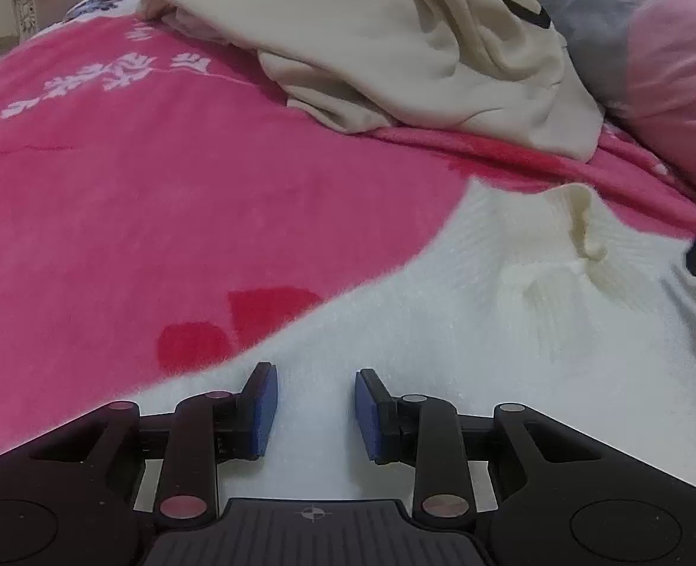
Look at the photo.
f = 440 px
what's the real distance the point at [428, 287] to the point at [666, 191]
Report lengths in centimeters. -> 28.6
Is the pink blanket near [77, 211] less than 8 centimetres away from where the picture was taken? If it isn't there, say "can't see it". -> No.
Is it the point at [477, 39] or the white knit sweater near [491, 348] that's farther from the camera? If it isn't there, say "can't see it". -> point at [477, 39]
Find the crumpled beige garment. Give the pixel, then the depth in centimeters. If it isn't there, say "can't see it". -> [403, 22], 29.3 centimetres
